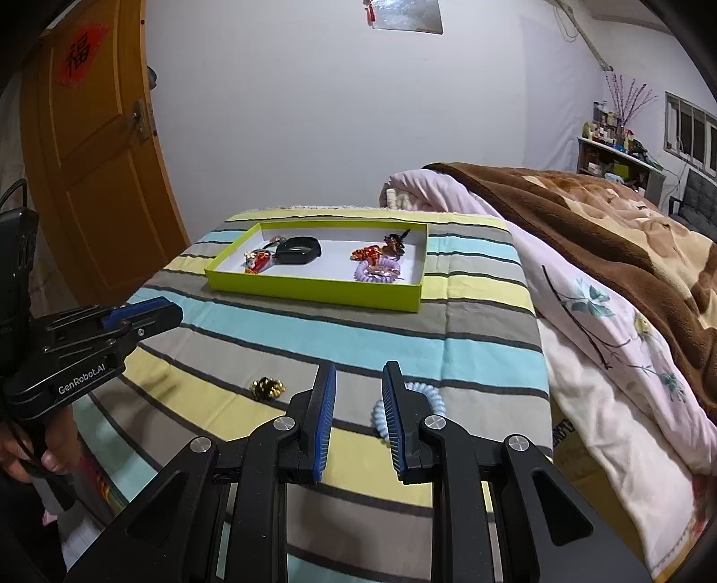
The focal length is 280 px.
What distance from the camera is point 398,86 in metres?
1.062

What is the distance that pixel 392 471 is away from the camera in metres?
0.159

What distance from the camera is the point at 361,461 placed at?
0.549 ft

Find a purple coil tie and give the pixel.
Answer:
[376,271]

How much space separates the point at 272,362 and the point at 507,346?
0.218 metres

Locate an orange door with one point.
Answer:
[98,170]

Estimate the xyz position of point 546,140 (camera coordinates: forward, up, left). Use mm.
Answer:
(1343, 1125, -1332)

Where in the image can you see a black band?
[298,250]

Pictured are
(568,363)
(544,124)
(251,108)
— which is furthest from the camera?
(544,124)

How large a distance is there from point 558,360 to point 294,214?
541 millimetres

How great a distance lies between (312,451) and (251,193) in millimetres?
1431

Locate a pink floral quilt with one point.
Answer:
[605, 336]

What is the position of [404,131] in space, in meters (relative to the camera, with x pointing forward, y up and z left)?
(1.222, 0.878, -0.249)

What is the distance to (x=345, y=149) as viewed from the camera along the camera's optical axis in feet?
4.038

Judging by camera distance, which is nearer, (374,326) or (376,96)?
(374,326)

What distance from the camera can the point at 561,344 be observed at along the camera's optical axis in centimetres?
34.1

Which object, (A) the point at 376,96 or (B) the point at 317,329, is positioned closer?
(B) the point at 317,329

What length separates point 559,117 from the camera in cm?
123.0

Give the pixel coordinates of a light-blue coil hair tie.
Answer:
[432, 394]

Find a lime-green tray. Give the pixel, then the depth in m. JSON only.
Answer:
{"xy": [313, 287], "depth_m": 0.288}

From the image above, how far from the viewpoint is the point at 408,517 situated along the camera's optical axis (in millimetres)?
131

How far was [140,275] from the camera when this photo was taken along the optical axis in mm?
1050

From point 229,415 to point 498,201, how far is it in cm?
66.4
